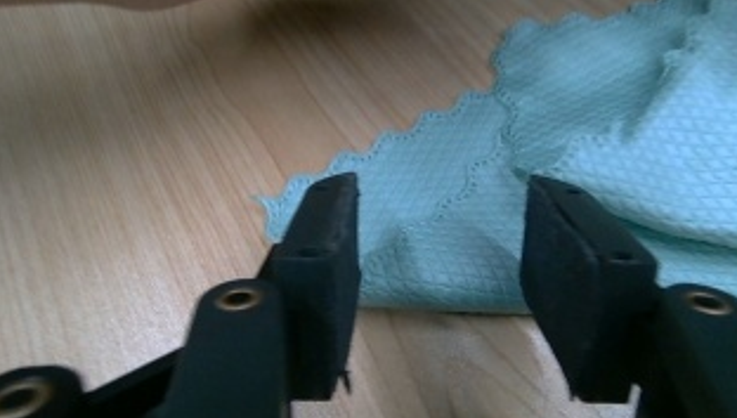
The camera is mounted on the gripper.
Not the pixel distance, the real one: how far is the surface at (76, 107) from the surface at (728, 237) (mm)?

approx. 177 mm

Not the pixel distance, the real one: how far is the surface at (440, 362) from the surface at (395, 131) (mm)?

approx. 64 mm

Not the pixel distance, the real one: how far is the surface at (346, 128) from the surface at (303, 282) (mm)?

approx. 80 mm

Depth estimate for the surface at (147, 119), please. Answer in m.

approx. 0.15 m

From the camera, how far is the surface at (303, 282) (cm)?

approx. 7 cm

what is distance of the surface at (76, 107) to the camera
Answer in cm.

approx. 16 cm

